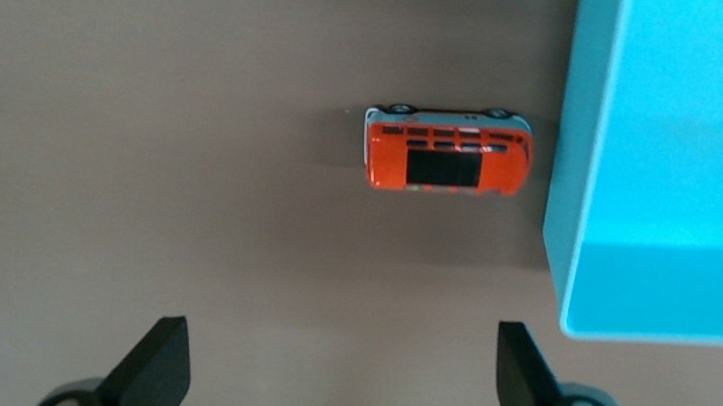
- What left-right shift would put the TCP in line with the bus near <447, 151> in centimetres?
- Right 5.6 cm.
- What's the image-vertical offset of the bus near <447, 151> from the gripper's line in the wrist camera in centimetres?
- Up 3.2 cm.
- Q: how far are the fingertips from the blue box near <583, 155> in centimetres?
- 20.3 cm.
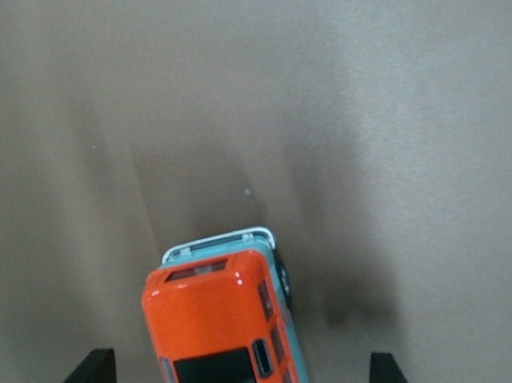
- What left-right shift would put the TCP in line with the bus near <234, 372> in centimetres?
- Left 0.3 cm.
